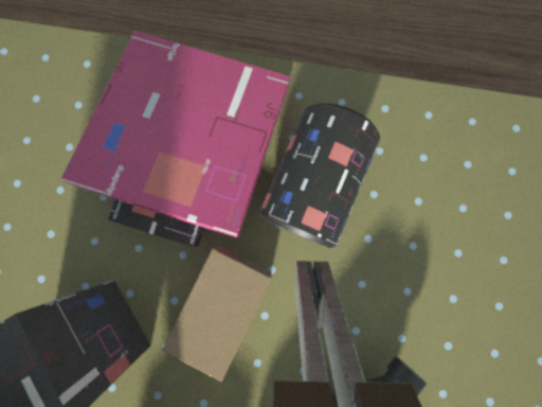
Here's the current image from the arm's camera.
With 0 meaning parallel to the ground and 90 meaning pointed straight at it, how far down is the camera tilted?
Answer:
86°
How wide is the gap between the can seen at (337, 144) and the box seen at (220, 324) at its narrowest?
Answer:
43 millimetres
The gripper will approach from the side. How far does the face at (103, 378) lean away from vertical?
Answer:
0°
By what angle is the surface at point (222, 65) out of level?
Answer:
9°
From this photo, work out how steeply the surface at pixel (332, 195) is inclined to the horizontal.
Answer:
20°
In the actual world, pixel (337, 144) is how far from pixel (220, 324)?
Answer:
181 millimetres
